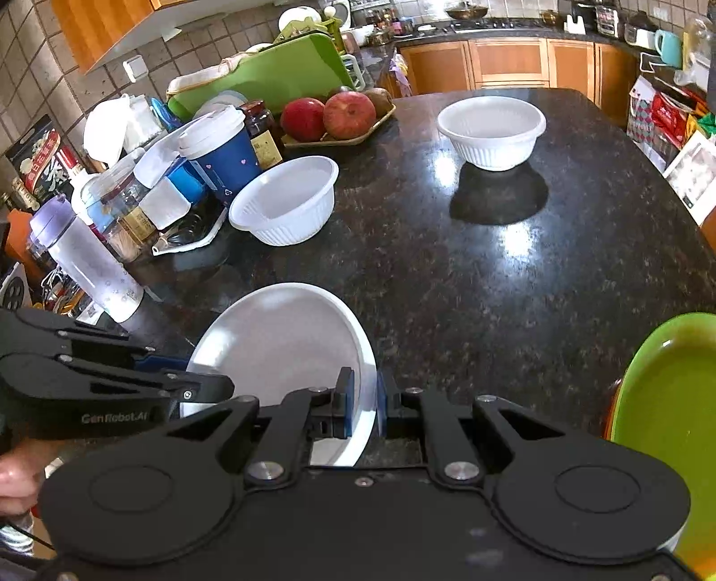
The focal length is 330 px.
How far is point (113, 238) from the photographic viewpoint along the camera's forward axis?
0.433 metres

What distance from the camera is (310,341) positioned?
0.595 feet

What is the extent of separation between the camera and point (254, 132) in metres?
0.388

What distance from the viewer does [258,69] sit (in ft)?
1.729

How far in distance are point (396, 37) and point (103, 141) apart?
7.743 ft

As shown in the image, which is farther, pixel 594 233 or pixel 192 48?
pixel 192 48

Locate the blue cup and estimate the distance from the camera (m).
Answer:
(227, 162), 0.338 m

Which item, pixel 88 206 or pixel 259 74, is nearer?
pixel 88 206

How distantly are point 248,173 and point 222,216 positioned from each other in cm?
8.2

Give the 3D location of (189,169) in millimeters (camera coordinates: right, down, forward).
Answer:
(-239, -167, 381)

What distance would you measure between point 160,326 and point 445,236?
0.333m

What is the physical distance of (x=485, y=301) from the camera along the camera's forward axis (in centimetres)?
24.9

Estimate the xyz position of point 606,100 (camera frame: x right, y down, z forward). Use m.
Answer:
(1.890, -1.530, 1.798)

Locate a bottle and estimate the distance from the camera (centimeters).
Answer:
(88,259), 30.7 centimeters

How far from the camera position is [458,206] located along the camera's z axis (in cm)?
32.8

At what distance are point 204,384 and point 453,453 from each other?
0.154 m

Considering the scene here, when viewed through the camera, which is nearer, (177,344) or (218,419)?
(218,419)

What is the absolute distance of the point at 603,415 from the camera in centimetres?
16.6

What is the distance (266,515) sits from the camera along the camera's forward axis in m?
0.043
